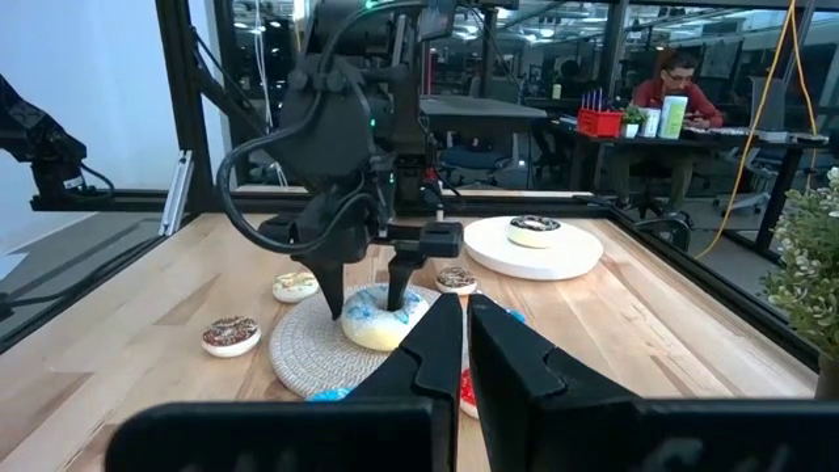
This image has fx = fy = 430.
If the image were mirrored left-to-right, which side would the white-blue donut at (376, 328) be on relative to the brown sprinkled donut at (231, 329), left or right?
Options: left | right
left
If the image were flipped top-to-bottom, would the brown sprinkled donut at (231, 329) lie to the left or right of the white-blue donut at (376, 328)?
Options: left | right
left
